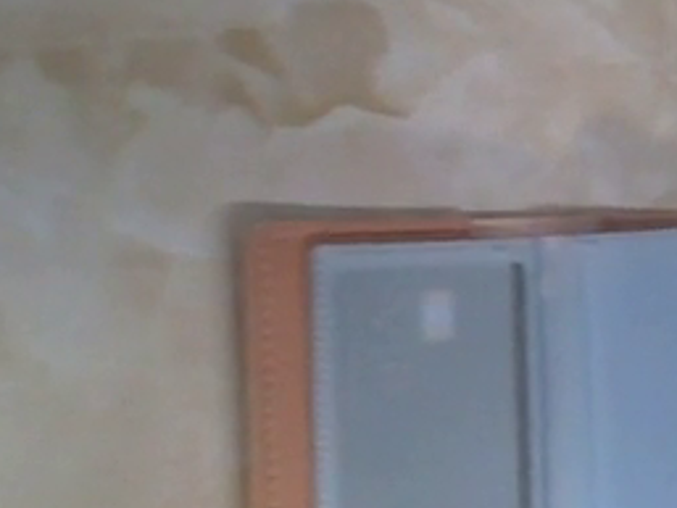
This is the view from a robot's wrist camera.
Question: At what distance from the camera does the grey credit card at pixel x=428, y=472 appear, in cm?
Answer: Its depth is about 21.6 centimetres.

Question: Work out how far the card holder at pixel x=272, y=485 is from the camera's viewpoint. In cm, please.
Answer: Looks like 19.9 centimetres.

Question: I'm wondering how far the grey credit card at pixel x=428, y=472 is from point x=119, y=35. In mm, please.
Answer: That's roughly 106 millimetres.

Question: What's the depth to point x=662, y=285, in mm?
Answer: The camera is 259 millimetres from point x=662, y=285.

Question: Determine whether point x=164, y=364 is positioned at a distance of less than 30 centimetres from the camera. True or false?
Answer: true

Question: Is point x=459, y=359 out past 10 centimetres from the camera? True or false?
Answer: true

